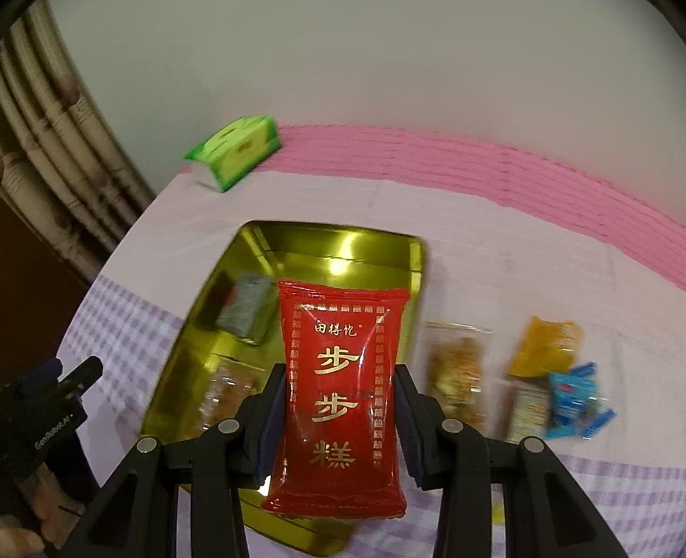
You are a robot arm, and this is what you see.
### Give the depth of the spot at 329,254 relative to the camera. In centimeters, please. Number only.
26.6

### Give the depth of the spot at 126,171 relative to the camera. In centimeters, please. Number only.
73.9

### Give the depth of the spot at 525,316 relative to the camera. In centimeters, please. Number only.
20.4

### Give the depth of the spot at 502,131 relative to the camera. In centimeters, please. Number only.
32.7

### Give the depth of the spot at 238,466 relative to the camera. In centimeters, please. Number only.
6.0

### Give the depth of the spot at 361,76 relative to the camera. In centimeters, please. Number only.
35.2

